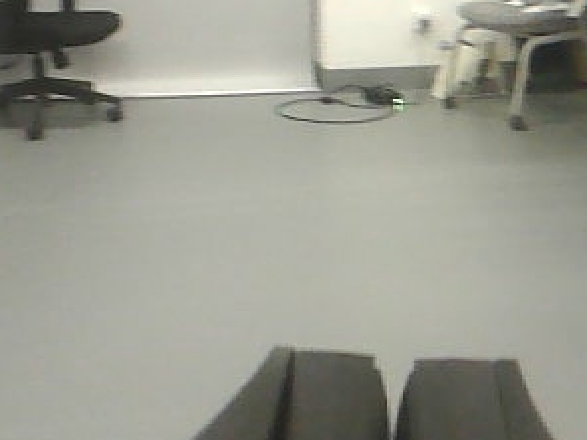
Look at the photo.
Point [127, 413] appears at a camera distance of 196 cm.
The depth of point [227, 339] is 223 cm.
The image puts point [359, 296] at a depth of 240 cm.
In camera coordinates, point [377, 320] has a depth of 228 cm.
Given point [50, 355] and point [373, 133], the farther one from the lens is point [373, 133].
